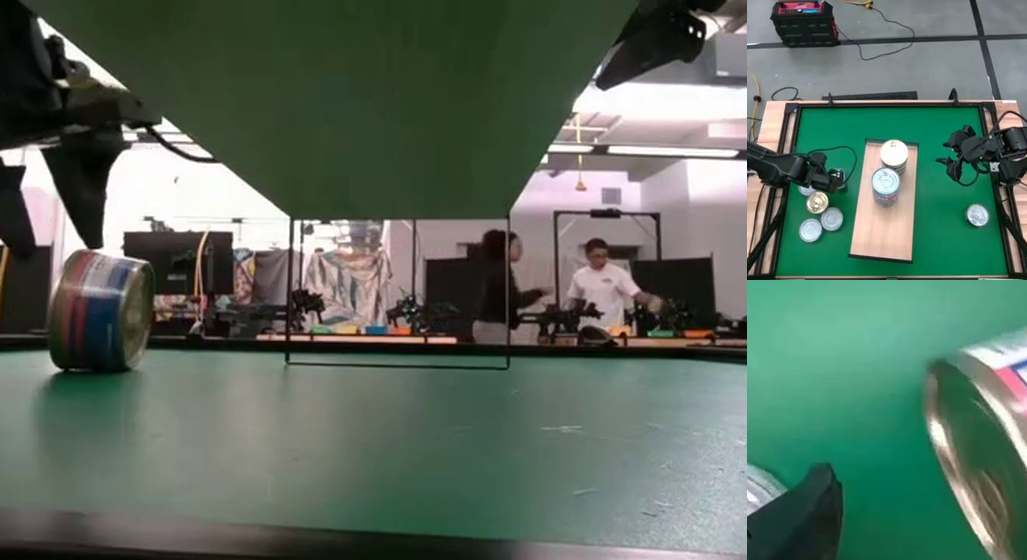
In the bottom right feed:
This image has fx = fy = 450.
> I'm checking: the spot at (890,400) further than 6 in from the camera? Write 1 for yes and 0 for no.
1
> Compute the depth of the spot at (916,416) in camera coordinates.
I'd say 7.7 in.
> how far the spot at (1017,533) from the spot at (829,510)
That's roughly 2.4 in.
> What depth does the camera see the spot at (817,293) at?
Roughly 7.5 in from the viewpoint.
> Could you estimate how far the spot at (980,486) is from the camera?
I'd estimate 5.5 in.
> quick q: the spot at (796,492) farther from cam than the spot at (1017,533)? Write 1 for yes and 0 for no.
0
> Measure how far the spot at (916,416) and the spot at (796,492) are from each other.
Looks like 4.4 in.
